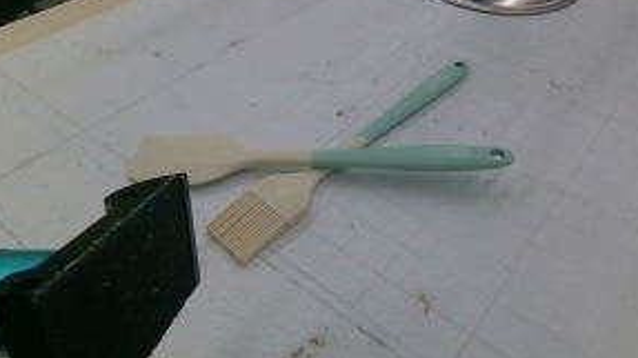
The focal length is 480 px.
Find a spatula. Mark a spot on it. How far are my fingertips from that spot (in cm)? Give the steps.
Where the fingertips would meet: pixel (419, 198), depth ~ 11.4 cm
Spatula: pixel (205, 156), depth ~ 27.6 cm
Forward = object depth - fingertip depth = 27.6 - 11.4 = 16.2 cm
Right of the fingertips ~ -10.8 cm
Down from the fingertips ~ -1.3 cm
Straight-line distance = sqrt(forward**2 + right**2 + down**2) = sqrt(16.2**2 + (-10.8)**2 + (-1.3)**2) = 19.5 cm
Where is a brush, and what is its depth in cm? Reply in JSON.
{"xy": [267, 210], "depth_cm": 24.0}
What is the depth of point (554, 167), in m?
0.271
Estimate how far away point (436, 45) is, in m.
0.361
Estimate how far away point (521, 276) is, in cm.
22.1
